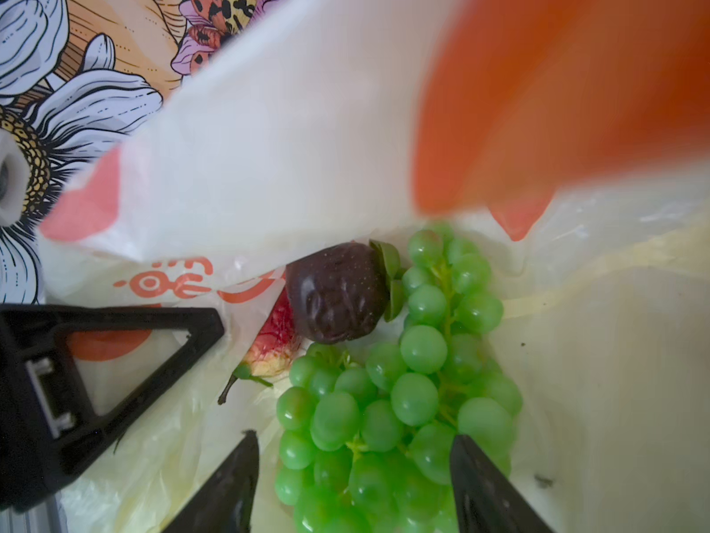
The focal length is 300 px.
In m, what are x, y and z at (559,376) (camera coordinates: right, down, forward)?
(0.091, 0.046, 0.130)

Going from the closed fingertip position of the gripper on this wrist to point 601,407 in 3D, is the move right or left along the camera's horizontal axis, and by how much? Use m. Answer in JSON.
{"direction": "right", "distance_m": 0.103}

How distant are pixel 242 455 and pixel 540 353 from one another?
13.0 cm

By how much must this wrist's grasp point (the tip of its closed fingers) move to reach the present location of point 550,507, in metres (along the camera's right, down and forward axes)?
(0.081, 0.037, 0.026)

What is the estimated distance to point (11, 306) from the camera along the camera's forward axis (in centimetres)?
10.0

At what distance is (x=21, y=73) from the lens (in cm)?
29.5

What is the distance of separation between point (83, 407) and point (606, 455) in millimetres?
205

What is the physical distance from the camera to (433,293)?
138 mm

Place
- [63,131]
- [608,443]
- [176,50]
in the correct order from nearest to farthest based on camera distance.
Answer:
[608,443]
[63,131]
[176,50]

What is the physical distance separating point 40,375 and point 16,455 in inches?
0.91

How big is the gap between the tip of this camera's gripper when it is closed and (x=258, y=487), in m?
0.111

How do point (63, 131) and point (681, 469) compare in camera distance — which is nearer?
point (681, 469)

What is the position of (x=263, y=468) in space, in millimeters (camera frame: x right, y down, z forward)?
(-54, 112, 171)

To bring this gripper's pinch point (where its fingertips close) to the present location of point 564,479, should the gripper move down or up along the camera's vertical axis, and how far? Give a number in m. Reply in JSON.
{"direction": "down", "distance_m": 0.026}

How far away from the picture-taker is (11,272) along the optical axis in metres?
0.335

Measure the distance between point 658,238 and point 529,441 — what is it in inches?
3.92

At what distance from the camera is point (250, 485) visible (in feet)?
0.262

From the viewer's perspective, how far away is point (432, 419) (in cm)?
11.5

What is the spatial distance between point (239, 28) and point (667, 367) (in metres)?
0.520

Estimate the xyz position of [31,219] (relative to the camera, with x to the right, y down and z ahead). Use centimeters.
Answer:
(-35.6, -4.8, 33.1)

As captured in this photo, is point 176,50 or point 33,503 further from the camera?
point 176,50

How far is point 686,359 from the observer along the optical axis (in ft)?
0.373

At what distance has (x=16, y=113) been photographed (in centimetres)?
30.0

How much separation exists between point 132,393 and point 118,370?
0.042 feet

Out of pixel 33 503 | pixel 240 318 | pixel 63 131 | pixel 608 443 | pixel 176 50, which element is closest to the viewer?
pixel 33 503

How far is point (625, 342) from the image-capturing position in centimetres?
12.4

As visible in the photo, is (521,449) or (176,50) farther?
(176,50)
